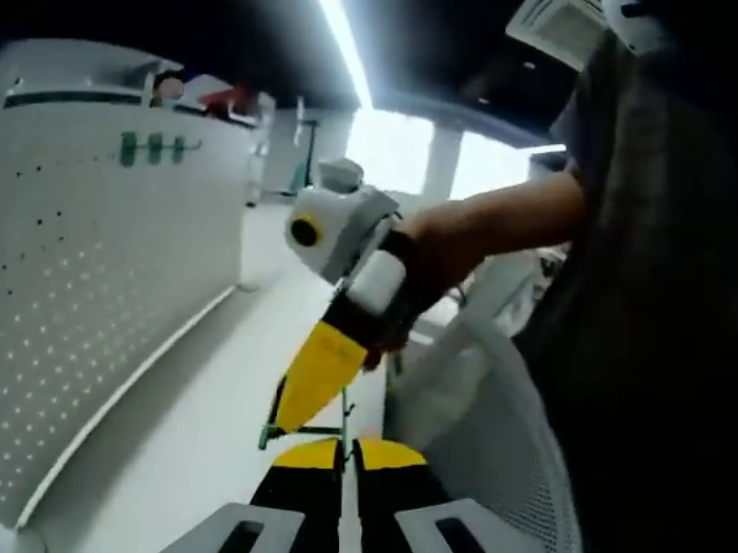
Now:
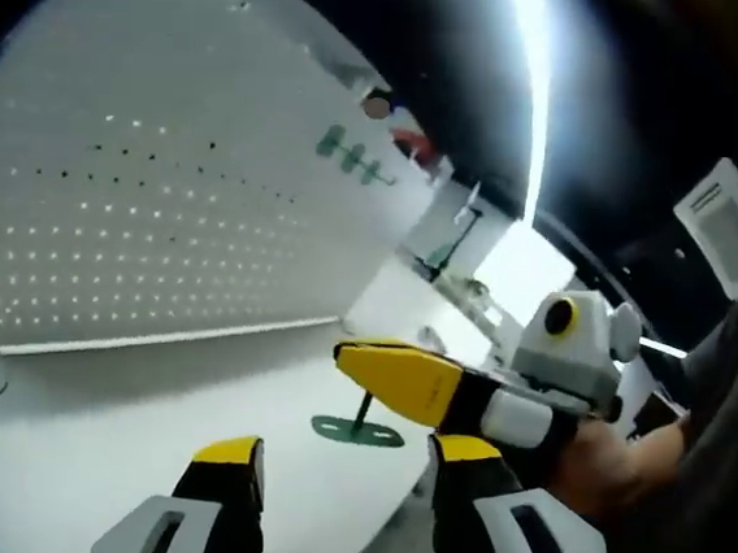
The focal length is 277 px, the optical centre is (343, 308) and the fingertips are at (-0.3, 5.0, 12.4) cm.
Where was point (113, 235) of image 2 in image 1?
[17, 350]
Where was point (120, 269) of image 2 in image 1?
[39, 373]
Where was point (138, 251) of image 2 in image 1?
[42, 347]
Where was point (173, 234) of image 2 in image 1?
[56, 313]
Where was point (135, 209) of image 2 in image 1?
[18, 316]
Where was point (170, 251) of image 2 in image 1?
[64, 327]
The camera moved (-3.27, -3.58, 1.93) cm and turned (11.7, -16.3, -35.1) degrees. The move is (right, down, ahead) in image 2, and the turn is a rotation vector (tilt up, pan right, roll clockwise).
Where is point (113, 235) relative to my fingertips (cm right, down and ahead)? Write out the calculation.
In image 1: (17, 350)
Lens distortion: too large to triangulate
Depth by eye ≈ 18.2 cm
Right of the camera ≈ -21.1 cm
Down from the camera ≈ -6.7 cm
Offset = (right, down, depth) - fingertips = (-21.1, -6.7, 18.2) - (-0.3, 5.0, 12.4) = (-20.8, -11.7, 5.8) cm
Would the fingertips close on that exact spot? no
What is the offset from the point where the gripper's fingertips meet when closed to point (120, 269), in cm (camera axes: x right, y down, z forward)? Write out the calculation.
In image 1: (39, 373)
Lens distortion: too large to triangulate
Depth by eye ≈ 20.9 cm
Right of the camera ≈ -22.4 cm
Down from the camera ≈ -3.9 cm
Offset = (right, down, depth) - fingertips = (-22.4, -3.9, 20.9) - (-0.3, 5.0, 12.4) = (-22.1, -8.9, 8.5) cm
Would the fingertips close on that exact spot? no
